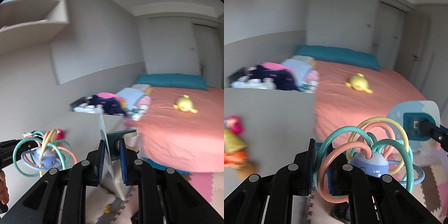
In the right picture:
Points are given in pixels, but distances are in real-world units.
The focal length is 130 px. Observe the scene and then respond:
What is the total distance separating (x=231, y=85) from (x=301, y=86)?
511mm

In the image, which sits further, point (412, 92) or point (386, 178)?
point (412, 92)

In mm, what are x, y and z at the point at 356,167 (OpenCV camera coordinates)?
(14, 36, 77)

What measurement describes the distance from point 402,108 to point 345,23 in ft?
9.620

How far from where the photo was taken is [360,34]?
253.8 centimetres

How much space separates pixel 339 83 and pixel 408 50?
96.30 inches

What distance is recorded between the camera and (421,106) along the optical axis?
15.8 cm

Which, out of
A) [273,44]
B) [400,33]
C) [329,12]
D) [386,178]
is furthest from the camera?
[400,33]

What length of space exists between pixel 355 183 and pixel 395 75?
7.576 ft

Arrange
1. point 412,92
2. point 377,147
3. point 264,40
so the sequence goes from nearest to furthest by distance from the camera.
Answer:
point 377,147 → point 264,40 → point 412,92

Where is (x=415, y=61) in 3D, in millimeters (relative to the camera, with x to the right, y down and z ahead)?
(1802, -1103, 2231)

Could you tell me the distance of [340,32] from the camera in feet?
8.109

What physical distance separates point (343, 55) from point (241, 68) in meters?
1.597

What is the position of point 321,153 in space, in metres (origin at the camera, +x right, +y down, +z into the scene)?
(-0.011, 0.033, 0.099)

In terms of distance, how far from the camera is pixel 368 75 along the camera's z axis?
1662mm

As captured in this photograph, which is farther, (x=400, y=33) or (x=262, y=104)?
(x=400, y=33)

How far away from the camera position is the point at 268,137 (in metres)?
0.284

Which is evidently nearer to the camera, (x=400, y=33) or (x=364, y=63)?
(x=364, y=63)

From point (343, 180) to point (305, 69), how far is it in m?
1.124

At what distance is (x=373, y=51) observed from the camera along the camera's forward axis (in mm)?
3012

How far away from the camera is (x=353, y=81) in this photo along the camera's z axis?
1.197 m

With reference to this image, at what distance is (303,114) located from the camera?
0.383 metres

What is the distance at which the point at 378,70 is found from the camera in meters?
1.972
